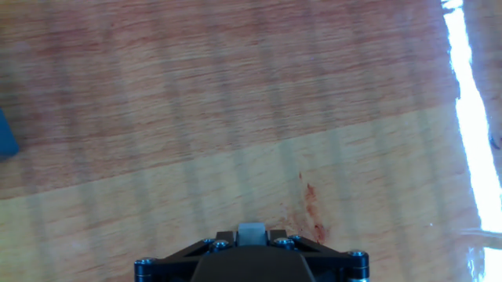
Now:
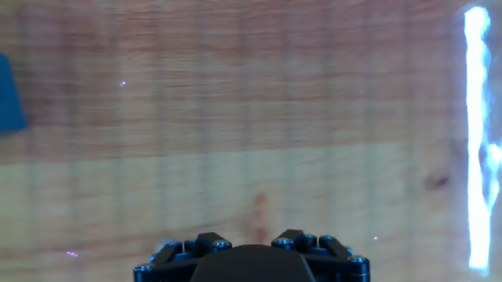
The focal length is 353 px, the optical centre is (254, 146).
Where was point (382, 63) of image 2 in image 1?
[419, 16]
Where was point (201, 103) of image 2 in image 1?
[222, 91]
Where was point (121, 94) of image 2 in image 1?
[126, 95]
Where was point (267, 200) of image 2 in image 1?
[315, 194]
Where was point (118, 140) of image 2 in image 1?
[132, 150]
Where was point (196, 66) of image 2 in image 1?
[210, 49]
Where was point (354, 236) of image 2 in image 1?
[421, 219]
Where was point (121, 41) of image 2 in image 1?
[119, 33]
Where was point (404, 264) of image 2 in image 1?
[480, 241]
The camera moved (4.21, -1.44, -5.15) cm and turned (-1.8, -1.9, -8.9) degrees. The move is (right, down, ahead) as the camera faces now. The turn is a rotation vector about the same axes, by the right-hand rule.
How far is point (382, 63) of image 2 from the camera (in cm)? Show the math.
Same point in image 1: (419, 16)
Lens distortion: small
Without the rotation = (419, 16) rotated by (1.8, 1.9, 8.9) degrees = (455, 30)
Disparity in x = 455 - 382 = 73 px
Pixels from centre = 455 - 254 = 201 px
Depth = (focal length * move right - pixels from centre * move ahead) / disparity = (353 * 4.21 - 201 * (-5.15)) / 73 = (1486.13 - (-1035.15)) / 73 = 2521.28 / 73 = 34.5 cm
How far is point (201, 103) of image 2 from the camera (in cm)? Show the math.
Same point in image 1: (222, 91)
Lens distortion: small
Without the rotation = (222, 91) rotated by (1.8, 1.9, 8.9) degrees = (243, 76)
Disparity in x = 243 - 201 = 42 px
Pixels from centre = 243 - 254 = -11 px
Depth = (focal length * move right - pixels from centre * move ahead) / disparity = (353 * 4.21 - (-11) * (-5.15)) / 42 = (1486.13 - 56.65) / 42 = 1429.48 / 42 = 34.0 cm
